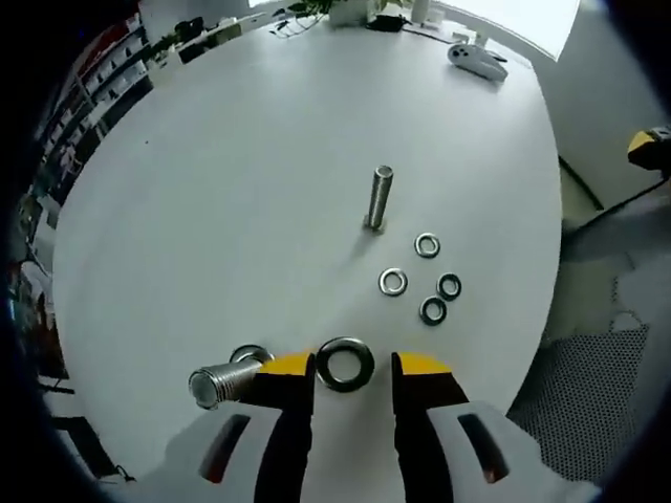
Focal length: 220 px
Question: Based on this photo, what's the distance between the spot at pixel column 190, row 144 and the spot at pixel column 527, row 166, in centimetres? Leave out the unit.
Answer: 43

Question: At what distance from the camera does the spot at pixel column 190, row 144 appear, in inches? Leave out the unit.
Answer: 8

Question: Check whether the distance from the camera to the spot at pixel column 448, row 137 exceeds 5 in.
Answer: yes

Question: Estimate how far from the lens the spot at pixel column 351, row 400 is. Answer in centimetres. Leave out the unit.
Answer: 12

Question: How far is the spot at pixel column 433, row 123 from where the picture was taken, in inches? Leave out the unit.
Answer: 8

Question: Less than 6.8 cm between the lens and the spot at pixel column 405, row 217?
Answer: no

